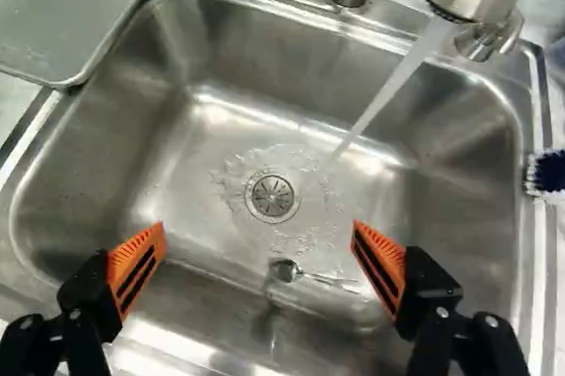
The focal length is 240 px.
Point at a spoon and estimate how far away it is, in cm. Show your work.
Pixel: (285, 270)
Edge pixels: (270, 265), (358, 293)
Size in pixels = sqrt((358 - 270)^2 + (293 - 265)^2) = 92 px
Real size: about 16.8 cm
Depth = focal length * real size / size in pixels = 240 * 16.8 / 92 = 43.8 cm
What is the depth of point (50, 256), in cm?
26.2
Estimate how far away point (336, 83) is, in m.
0.408
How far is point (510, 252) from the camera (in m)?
0.266
